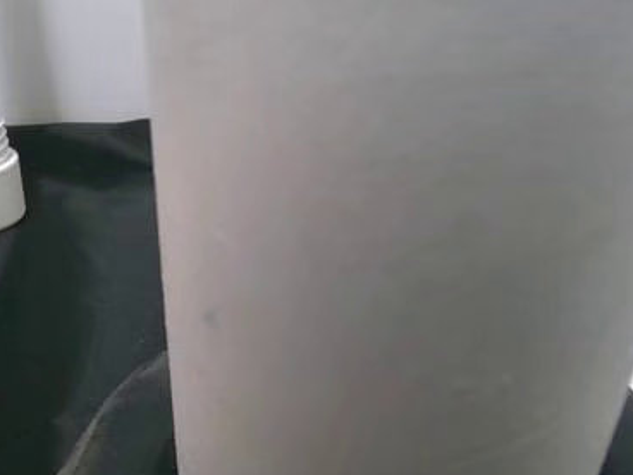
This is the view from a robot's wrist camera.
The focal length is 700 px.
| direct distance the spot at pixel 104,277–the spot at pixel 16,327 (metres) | 0.052 |
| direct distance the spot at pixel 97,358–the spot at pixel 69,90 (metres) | 0.254 |
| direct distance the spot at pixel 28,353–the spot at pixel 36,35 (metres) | 0.256 |
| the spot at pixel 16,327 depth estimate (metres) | 0.288 |
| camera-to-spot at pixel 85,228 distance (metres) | 0.377 |
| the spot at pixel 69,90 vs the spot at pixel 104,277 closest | spot at pixel 104,277 |
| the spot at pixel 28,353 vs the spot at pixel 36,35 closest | spot at pixel 28,353 |
